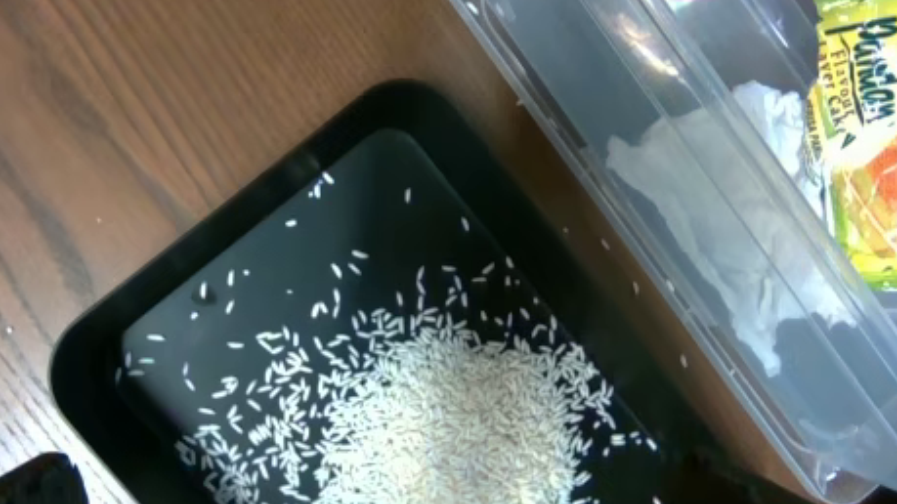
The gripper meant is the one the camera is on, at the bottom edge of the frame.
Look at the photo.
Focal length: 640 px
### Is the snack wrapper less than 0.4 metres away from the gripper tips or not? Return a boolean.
true

